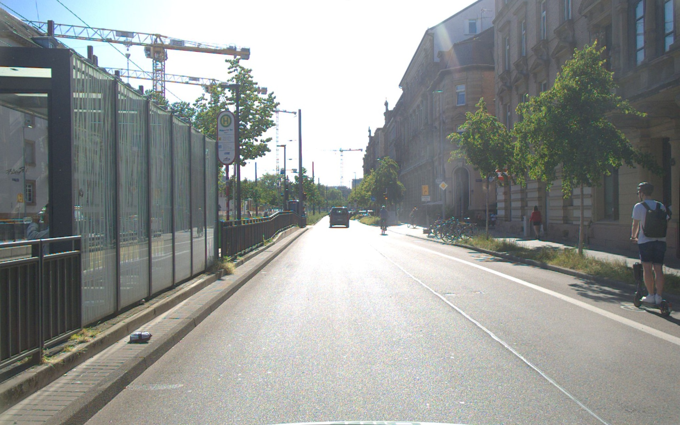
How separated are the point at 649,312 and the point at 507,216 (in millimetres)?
26269

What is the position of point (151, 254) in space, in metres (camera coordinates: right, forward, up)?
(-2.68, 7.89, -0.60)

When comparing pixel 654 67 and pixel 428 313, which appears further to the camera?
pixel 654 67

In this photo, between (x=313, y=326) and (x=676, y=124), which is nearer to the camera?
(x=313, y=326)

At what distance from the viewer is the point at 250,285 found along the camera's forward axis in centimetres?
1151

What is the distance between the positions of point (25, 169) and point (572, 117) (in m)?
45.0

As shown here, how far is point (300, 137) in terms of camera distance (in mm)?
49700

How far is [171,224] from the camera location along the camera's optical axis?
8.89 m

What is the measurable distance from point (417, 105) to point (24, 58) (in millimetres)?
66883

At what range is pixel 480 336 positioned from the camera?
23.5 feet

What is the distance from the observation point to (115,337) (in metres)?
5.89

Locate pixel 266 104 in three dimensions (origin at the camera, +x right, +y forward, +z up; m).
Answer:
(-2.52, 18.34, 3.20)

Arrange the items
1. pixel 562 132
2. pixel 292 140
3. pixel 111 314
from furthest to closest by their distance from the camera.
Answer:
pixel 292 140
pixel 562 132
pixel 111 314

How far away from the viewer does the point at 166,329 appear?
6707 millimetres

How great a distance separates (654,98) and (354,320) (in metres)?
12.6

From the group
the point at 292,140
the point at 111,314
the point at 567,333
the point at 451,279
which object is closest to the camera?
the point at 111,314

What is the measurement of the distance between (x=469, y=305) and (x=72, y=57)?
22.6 feet

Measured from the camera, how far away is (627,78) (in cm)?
1781

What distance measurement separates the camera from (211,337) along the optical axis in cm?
683

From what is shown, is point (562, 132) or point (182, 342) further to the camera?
point (562, 132)

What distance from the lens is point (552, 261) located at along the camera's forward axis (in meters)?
16.7

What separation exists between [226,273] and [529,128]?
9.05 meters

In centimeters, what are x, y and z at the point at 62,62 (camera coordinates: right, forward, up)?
(-271, 547, 134)
